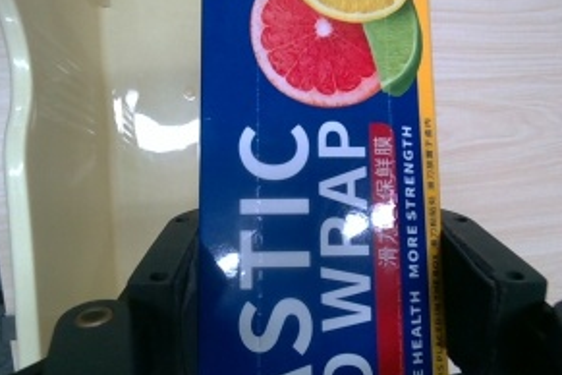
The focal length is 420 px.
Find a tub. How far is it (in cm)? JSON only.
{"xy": [138, 116], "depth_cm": 34.9}
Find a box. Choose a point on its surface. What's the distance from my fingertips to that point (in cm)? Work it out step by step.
Where the fingertips would meet: at (312, 240), depth: about 11.4 cm
Box: at (311, 252), depth: about 8.7 cm
Forward = object depth - fingertip depth = 8.7 - 11.4 = -2.7 cm
Right of the fingertips: about -0.2 cm
Down from the fingertips: about 0.1 cm
Straight-line distance = sqrt(forward^2 + right^2 + down^2) = sqrt((-2.7)^2 + (-0.2)^2 + 0.1^2) = 2.7 cm
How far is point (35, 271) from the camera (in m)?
0.20
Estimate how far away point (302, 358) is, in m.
0.08
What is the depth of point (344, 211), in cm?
8.8
